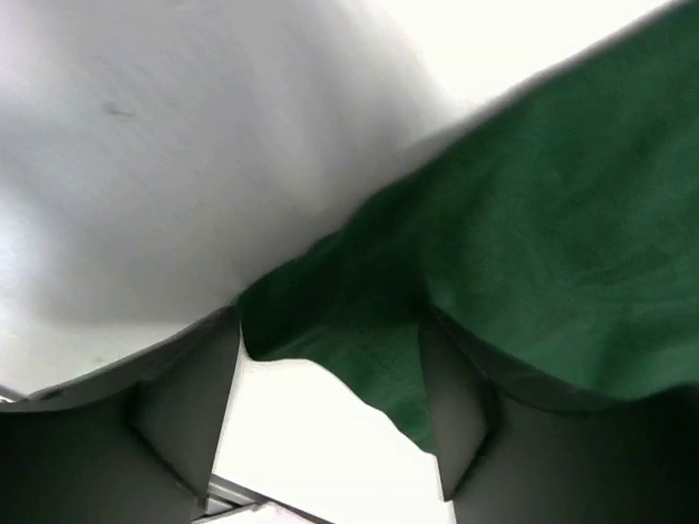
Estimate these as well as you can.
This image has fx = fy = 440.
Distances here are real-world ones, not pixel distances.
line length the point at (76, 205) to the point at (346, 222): 7.0 centimetres
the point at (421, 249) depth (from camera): 12.9 centimetres
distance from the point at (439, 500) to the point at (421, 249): 23.0 centimetres
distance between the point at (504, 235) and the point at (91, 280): 12.2 centimetres
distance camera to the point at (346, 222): 11.9 centimetres
